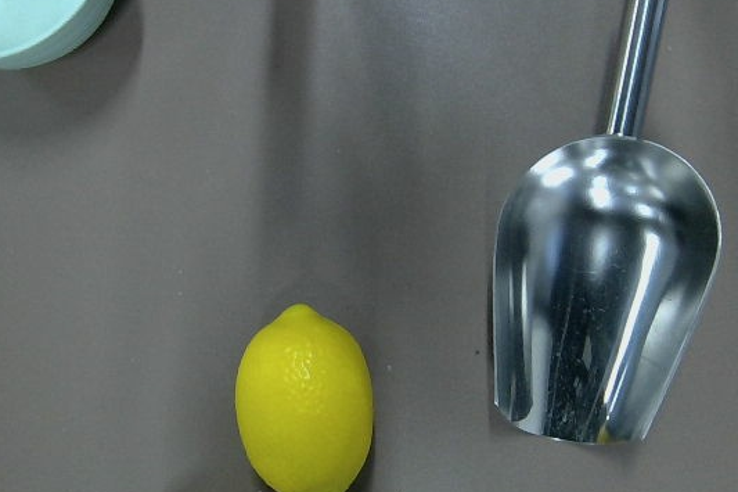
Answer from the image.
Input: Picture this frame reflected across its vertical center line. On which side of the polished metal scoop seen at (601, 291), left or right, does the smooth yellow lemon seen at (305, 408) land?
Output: right
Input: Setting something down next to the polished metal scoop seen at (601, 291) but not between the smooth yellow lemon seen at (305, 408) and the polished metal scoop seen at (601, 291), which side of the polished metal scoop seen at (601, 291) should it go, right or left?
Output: right
